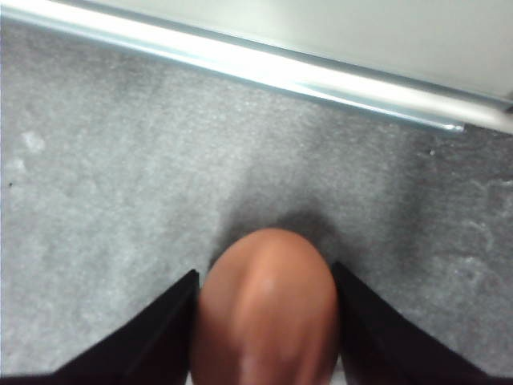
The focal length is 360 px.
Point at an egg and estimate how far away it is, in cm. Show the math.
Pixel: (266, 324)
Opposite edges: (198, 306), (337, 306)
Size in pixels = 337 - 198 = 139 px
Physical size: about 3.8 cm
Distance = focal length * physical size / size in pixels = 360 * 3.8 / 139 = 9.8 cm
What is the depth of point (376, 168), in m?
0.133
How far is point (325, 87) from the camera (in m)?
0.111
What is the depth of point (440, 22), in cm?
7.4
